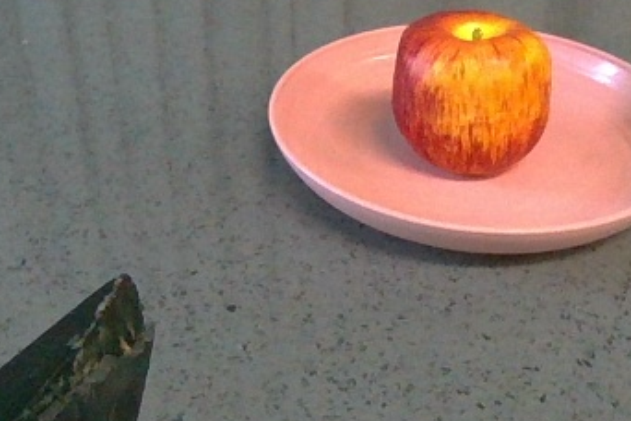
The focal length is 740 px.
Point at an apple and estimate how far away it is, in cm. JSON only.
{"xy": [471, 84], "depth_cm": 29.7}
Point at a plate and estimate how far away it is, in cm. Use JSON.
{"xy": [615, 152], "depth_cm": 35.1}
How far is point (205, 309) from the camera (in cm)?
26.6
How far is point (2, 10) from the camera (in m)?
0.526
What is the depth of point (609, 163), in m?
0.343
